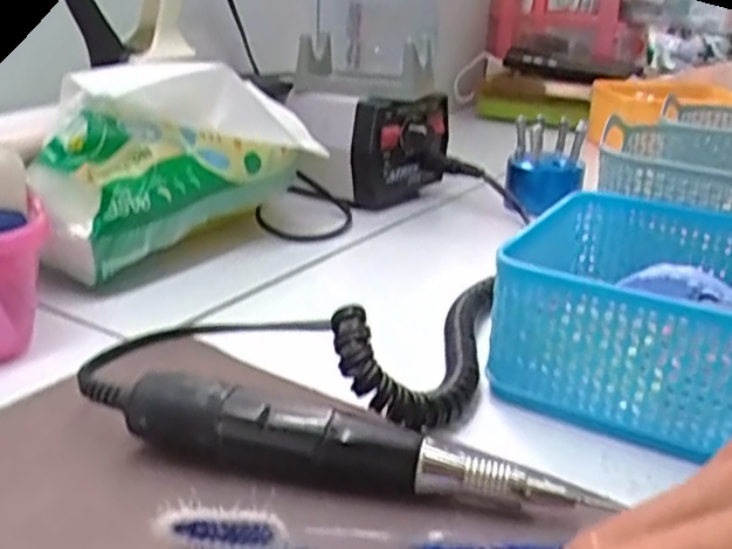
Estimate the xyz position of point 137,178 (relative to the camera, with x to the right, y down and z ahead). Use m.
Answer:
(-0.124, -0.052, 0.417)

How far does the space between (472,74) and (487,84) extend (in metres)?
0.034

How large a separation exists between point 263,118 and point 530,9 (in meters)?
0.789

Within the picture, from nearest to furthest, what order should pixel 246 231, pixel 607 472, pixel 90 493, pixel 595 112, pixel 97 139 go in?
pixel 90 493
pixel 607 472
pixel 97 139
pixel 246 231
pixel 595 112

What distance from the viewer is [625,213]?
0.401m

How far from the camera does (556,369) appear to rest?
1.019ft

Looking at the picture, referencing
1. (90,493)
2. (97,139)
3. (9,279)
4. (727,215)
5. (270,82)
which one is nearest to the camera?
(90,493)

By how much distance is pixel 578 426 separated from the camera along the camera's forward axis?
0.313 metres

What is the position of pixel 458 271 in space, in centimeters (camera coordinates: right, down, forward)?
(7.5, -0.2, 61.5)

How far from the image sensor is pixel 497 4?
3.428 feet

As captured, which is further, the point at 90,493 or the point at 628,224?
the point at 628,224

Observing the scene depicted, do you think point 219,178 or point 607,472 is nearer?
point 607,472

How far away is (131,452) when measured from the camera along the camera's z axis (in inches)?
11.01

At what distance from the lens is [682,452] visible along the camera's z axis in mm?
293

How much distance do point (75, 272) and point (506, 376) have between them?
9.21 inches

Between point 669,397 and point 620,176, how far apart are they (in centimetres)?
15.5

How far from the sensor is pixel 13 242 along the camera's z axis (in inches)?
13.11

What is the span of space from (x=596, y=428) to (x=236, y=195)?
0.270 meters

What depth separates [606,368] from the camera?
0.299 m

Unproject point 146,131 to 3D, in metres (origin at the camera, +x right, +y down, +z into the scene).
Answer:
(-0.124, -0.081, 0.433)

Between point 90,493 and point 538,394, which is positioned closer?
point 90,493

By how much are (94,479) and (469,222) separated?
15.09 inches

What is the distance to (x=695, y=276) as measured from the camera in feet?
1.158
